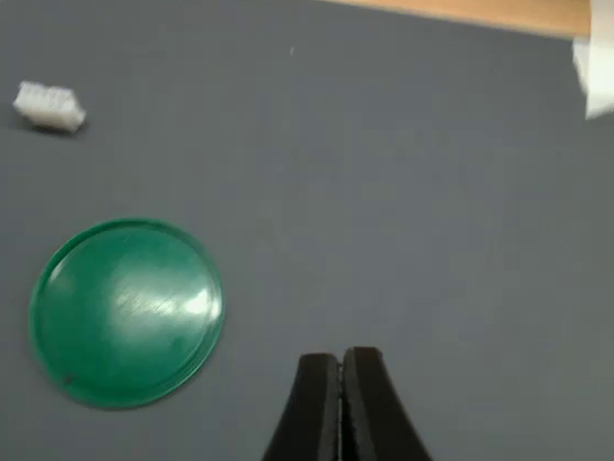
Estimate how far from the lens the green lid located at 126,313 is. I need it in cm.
32.2 cm.

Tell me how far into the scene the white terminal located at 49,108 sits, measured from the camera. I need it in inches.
13.1 in.

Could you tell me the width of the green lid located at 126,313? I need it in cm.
8.9 cm.

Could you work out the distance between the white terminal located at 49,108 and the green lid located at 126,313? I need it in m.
0.108 m.

